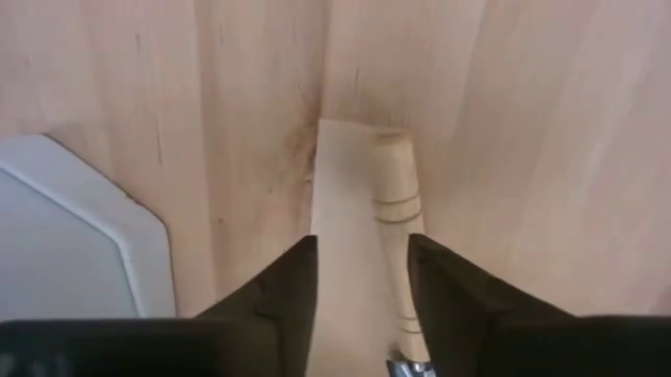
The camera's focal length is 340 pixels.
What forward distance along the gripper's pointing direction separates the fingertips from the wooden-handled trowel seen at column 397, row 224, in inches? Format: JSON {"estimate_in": 0.4}
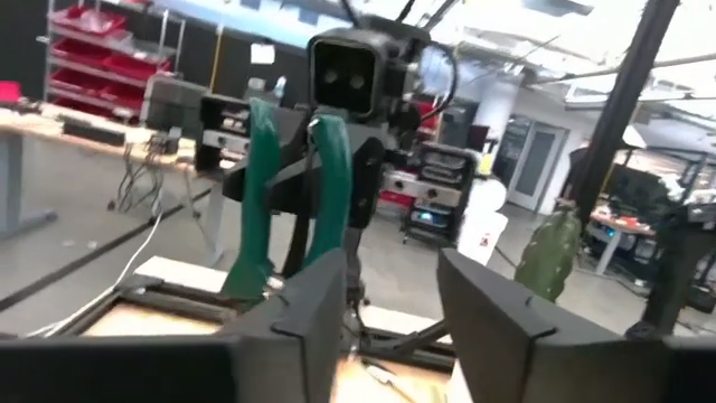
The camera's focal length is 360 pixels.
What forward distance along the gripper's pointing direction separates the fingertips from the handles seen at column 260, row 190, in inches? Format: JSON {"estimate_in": 1.9}
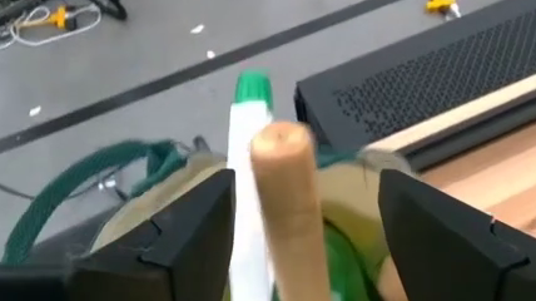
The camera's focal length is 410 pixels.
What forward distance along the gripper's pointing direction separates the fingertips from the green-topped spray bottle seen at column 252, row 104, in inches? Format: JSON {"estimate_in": 2.2}
